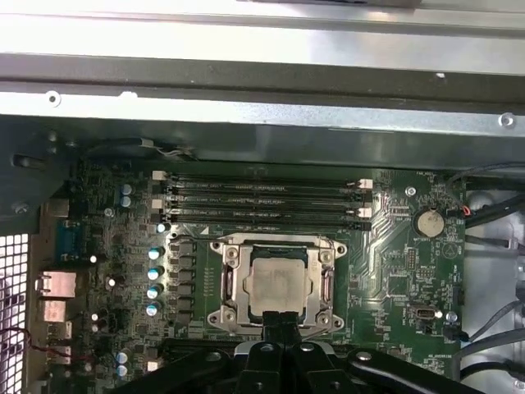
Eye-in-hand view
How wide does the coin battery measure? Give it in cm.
To grasp the coin battery, the gripper must open about 2.2 centimetres.
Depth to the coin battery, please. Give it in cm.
In this image, the depth of the coin battery is roughly 24.1 centimetres.
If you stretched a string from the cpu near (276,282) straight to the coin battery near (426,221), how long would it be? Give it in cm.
The straight-line distance between the cpu and the coin battery is 12.1 centimetres.
